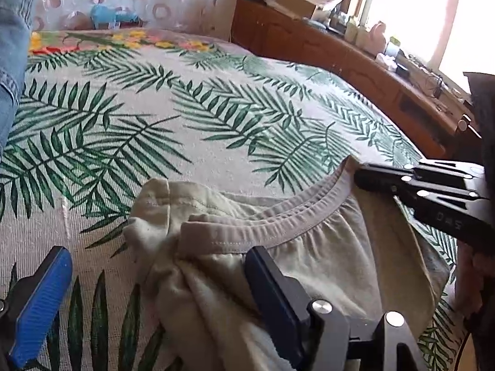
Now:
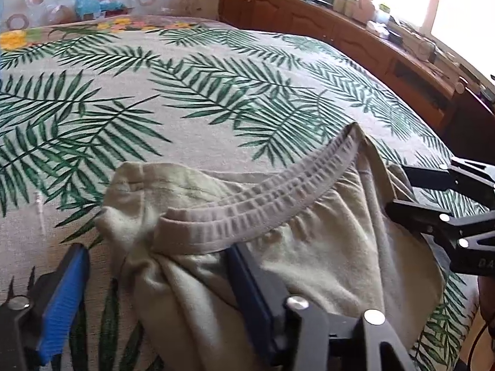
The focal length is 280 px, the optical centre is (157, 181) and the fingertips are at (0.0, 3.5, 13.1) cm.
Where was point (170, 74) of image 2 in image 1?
[190, 96]
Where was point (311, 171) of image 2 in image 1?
[318, 200]
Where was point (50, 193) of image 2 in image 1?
[75, 200]
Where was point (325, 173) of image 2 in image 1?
[330, 198]
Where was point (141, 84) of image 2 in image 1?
[163, 103]
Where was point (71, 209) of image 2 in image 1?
[96, 217]
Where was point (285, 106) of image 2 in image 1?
[296, 135]
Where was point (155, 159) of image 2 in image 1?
[177, 177]
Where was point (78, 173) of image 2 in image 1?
[102, 183]
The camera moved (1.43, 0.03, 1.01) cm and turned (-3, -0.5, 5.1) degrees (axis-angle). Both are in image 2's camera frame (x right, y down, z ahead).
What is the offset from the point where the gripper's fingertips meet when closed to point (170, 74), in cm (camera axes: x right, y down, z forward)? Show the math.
Same point in image 1: (190, 96)
Lens distortion: small
Without the rotation = (190, 96) rotated by (3, 0.5, -5.1) degrees = (185, 77)
Shift in x = 185 - 170 = 15 px
Pixels from centre = 185 - 157 = 28 px
Depth = (focal length * move right - pixels from centre * move ahead) / shift = (280 * 1.43 - 28 * 1.01) / 15 = (400.4 - 28.28) / 15 = 372.12 / 15 = 24.8 cm
Right of the camera: about 1.2 cm
Down from the camera: about -10.0 cm
From the fingertips = (right, down, depth) - fingertips = (1.2, -10.0, 24.8) - (0.0, 3.5, 13.1) = (1.2, -13.5, 11.7) cm
Is that point where the fingertips would close? no
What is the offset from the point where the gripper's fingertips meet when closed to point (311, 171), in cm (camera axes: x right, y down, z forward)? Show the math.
Same point in image 1: (318, 200)
Lens distortion: too large to triangulate
Depth: about 14.0 cm
Right of the camera: about 8.6 cm
Down from the camera: about -0.5 cm
From the fingertips = (right, down, depth) - fingertips = (8.6, -0.5, 14.0) - (0.0, 3.5, 13.1) = (8.6, -4.0, 0.9) cm
Is that point where the fingertips would close? no
